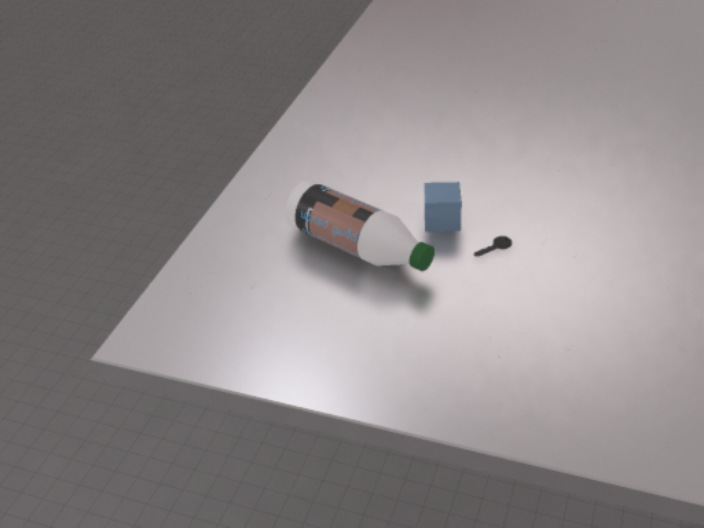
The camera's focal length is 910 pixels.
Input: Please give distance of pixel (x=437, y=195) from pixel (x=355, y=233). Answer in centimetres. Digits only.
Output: 12
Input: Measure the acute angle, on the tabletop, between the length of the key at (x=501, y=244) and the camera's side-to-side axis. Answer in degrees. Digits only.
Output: 31
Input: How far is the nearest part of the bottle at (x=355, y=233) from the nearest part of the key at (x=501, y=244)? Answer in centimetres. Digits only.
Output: 6
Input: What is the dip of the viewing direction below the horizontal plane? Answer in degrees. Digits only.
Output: 39
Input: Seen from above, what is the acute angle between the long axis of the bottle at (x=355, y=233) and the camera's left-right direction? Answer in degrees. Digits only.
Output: 39
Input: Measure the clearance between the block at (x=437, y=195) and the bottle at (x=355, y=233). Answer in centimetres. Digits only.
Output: 4
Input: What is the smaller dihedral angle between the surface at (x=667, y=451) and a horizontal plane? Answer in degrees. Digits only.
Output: 0
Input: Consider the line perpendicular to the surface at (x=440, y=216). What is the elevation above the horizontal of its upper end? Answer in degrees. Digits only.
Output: 0
